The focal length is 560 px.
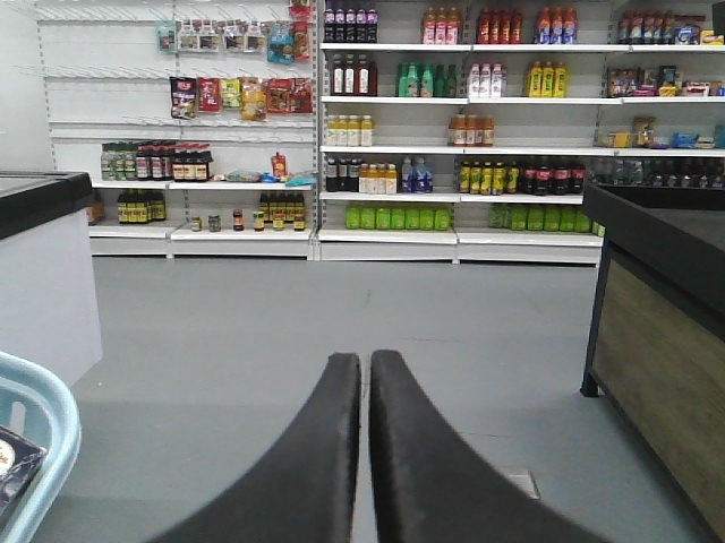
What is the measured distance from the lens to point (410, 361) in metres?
2.23

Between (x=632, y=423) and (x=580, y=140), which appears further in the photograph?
(x=580, y=140)

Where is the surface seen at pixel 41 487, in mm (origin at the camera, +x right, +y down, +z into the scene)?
(-165, 122, 296)

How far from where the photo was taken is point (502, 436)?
5.758ft

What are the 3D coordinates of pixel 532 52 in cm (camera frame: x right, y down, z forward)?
(106.1, -122.7, 343.4)

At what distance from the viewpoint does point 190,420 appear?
1.82 meters

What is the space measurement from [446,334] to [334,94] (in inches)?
65.68

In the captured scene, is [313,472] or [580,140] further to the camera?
[580,140]

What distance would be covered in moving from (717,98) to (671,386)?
8.278 ft

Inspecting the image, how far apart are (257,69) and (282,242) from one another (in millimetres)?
1123

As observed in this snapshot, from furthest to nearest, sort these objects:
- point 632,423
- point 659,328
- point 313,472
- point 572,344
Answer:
point 572,344 > point 632,423 > point 659,328 > point 313,472

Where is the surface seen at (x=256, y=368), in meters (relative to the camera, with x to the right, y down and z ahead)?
(-0.393, 0.443, 2.161)

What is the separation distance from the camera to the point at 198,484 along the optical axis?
1.52m

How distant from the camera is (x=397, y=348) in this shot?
92.17 inches

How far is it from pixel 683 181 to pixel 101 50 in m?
3.70

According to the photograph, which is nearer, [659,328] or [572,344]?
[659,328]

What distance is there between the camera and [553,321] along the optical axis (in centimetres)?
264.4

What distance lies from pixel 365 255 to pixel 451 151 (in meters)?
0.82

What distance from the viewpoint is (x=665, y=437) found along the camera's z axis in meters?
1.45

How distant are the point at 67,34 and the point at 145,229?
130.5 centimetres

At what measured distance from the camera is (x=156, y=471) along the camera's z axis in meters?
1.58

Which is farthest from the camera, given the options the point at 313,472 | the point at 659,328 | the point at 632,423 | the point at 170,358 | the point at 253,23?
the point at 253,23

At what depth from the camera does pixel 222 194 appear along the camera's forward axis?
373.9cm
